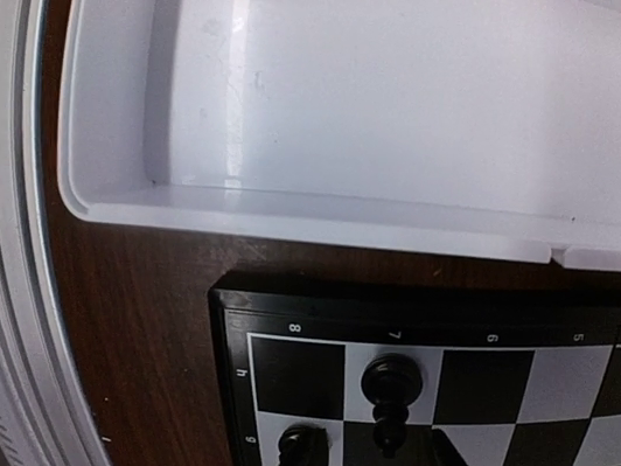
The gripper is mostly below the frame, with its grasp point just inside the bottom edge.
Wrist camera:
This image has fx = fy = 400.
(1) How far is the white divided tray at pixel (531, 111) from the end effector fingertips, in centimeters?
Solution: Around 11.0 cm, I'd say.
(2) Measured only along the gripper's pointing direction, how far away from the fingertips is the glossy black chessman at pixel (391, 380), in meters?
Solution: 0.027 m forward.
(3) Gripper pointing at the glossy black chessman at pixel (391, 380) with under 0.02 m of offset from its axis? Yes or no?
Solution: Yes.
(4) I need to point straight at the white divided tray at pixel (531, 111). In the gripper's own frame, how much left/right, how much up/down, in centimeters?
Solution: Move 5.1 cm right and 7.8 cm up.
